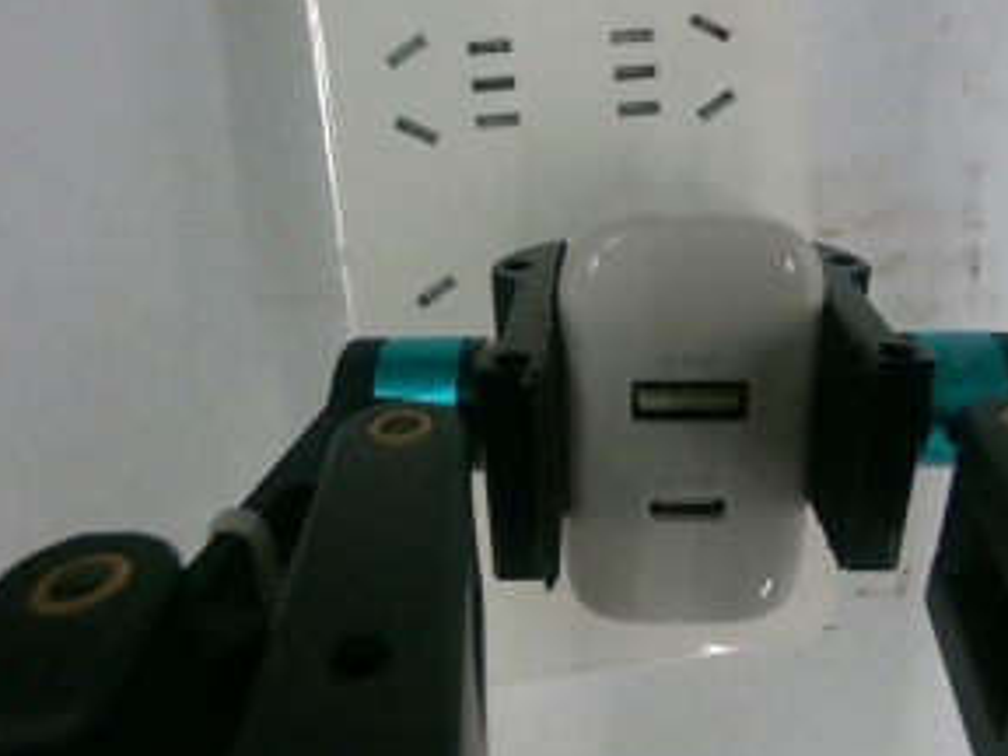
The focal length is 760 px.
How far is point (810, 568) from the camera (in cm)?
14.9
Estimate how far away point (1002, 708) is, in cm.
6.5
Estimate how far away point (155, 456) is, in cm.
16.4
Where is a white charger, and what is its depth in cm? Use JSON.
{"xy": [691, 288], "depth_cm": 9.3}
